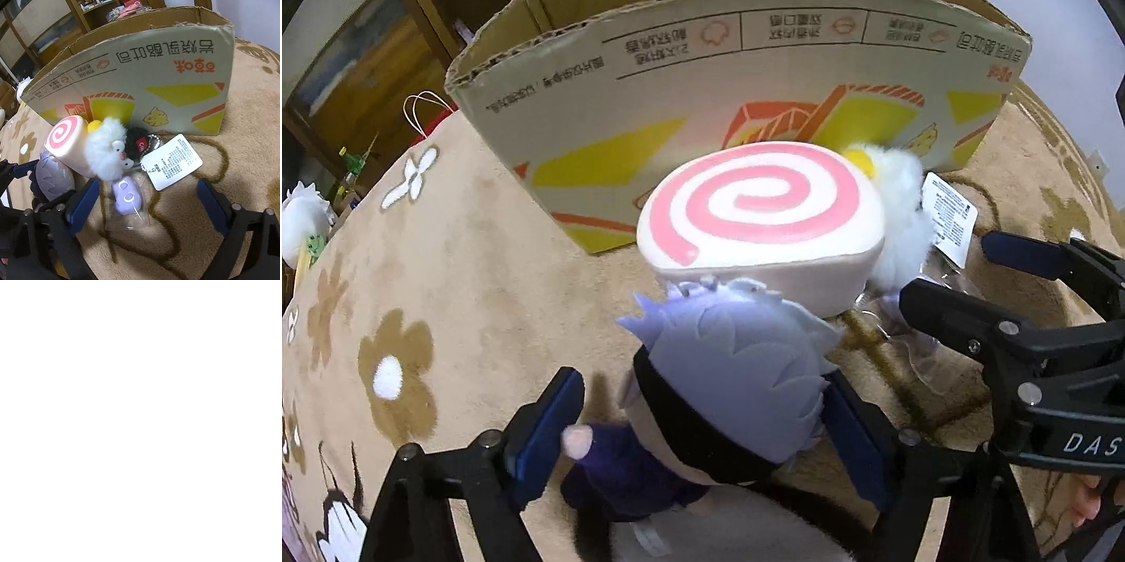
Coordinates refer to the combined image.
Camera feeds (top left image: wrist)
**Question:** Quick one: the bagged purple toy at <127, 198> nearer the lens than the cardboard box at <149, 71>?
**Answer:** No.

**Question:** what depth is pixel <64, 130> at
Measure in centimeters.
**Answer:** 12.3 cm.

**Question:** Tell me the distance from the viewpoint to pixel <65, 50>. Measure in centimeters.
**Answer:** 18.3 cm.

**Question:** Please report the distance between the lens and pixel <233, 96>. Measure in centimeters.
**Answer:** 13.8 cm.

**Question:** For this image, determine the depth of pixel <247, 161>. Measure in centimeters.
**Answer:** 9.9 cm.

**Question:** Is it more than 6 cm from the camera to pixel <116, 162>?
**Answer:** Yes.

